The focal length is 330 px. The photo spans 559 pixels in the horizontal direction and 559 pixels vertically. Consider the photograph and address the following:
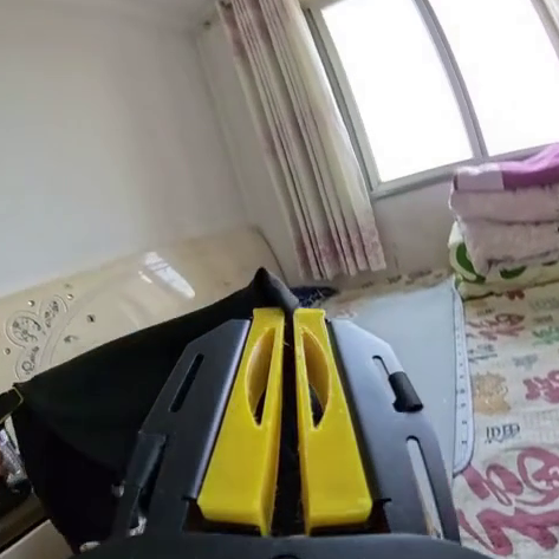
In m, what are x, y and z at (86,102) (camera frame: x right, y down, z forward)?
(-1.198, -1.128, 1.755)

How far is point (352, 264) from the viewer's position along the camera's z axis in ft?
7.58

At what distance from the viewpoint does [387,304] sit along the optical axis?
1.78 metres

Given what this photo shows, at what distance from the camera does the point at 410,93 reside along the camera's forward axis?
84.68 inches

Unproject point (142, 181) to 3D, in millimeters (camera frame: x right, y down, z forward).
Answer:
(-880, -642, 2027)

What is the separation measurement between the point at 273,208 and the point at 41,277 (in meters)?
1.73

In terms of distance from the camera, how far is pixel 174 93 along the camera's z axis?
2.34m

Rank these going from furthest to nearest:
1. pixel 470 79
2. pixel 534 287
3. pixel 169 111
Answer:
1. pixel 169 111
2. pixel 470 79
3. pixel 534 287

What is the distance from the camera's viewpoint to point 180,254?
6.993 ft

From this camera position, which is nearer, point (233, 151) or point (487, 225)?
point (487, 225)

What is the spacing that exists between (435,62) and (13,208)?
276.7 centimetres

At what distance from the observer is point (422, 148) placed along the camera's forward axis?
7.276ft

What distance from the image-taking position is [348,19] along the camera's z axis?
2.20 metres

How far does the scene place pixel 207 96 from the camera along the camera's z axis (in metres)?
2.63

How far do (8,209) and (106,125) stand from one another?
837mm

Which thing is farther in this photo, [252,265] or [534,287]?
[252,265]

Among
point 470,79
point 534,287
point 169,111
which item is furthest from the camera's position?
point 169,111

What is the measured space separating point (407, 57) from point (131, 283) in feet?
7.98

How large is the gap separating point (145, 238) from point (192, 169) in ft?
2.30

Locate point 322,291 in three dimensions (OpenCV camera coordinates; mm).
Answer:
(308, 82, 2411)

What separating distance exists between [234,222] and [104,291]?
48.10 inches

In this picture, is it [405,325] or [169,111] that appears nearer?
[405,325]

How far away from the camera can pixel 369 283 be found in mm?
2408
